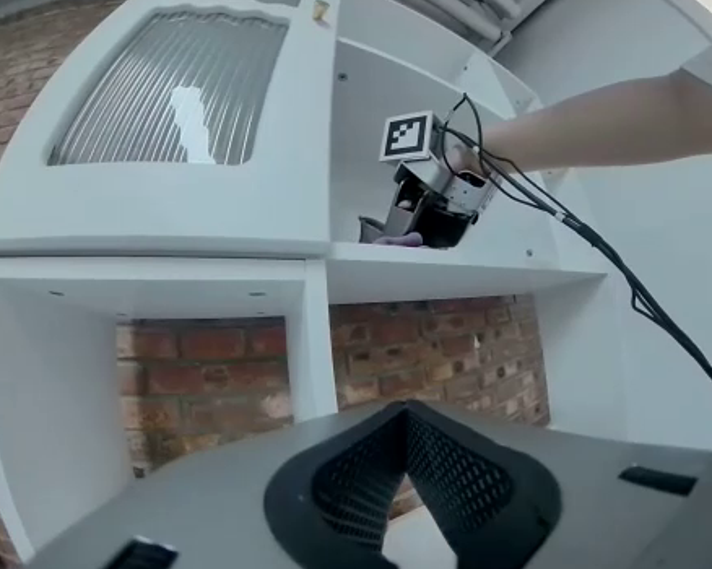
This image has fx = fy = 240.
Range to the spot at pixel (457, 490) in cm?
6.4
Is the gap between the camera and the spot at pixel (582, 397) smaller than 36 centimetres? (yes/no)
no
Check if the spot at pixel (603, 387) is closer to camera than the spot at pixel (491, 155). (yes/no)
no
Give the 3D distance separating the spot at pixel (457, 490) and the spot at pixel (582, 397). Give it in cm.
77.4
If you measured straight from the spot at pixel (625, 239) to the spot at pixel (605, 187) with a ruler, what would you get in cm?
20.7
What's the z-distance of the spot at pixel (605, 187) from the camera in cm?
56.0
